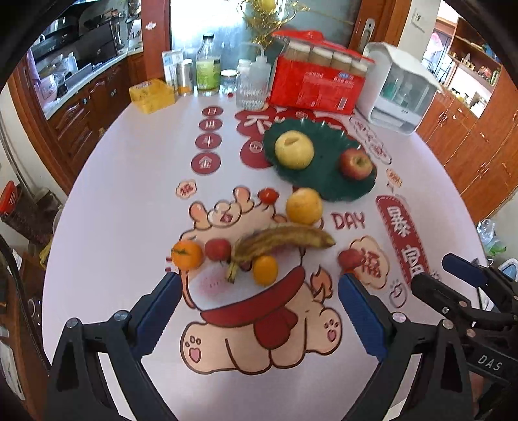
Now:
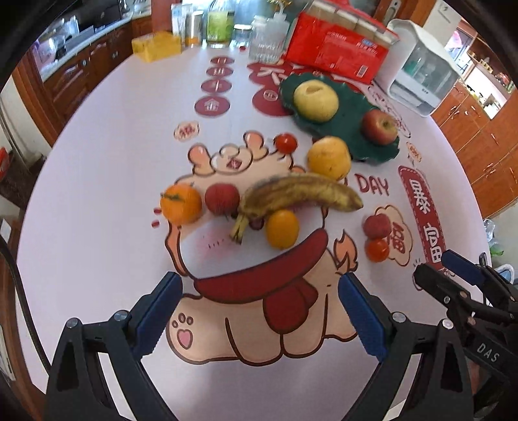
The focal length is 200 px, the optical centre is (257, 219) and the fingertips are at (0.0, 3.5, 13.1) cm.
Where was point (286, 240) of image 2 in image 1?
[268, 279]
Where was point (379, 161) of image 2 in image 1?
[354, 197]
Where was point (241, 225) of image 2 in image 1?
[233, 270]
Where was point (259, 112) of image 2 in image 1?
[246, 165]
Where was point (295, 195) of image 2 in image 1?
[274, 243]
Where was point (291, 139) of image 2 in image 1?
[272, 192]
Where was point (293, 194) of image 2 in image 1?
[272, 243]
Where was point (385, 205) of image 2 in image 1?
[360, 237]
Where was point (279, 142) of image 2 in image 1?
[262, 196]
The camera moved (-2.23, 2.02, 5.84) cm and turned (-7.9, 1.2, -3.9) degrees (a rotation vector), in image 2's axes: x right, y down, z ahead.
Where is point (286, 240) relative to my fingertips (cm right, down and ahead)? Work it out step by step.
In image 1: (268, 279)
Lens distortion: small
Without the rotation = (268, 279) rotated by (7.9, -1.2, 3.9) degrees = (260, 250)
Disparity in x = 260 − 286 = -26 px
Pixels from centre = 260 − 257 = 3 px
Depth = (focal length × move right − pixels from centre × move ahead) / disparity = (200 × (-2.23) − 3 × 5.84) / (-26) = (-446 − 17.52) / (-26) = -463.52 / (-26) = 17.8 cm
Right of the camera = (x − centre x) × depth / focal length = (286 − 257) × 17.8 / 200 = 2.6 cm
Down from the camera = (y − centre y) × depth / focal length = (240 − 219) × 17.8 / 200 = 1.9 cm
From the fingertips = (right, down, depth) − fingertips = (2.6, 1.9, 17.8) − (0.0, 3.5, 13.1) = (2.6, -1.6, 4.7) cm
Between the fingers? no
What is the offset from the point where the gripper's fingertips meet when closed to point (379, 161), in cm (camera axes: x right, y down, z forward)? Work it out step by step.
In image 1: (354, 197)
Lens distortion: too large to triangulate
Estimated depth ≈ 24.9 cm
Right of the camera ≈ 18.2 cm
Down from the camera ≈ -8.7 cm
From the fingertips = (right, down, depth) − fingertips = (18.2, -8.7, 24.9) − (0.0, 3.5, 13.1) = (18.2, -12.2, 11.8) cm
Between the fingers? no
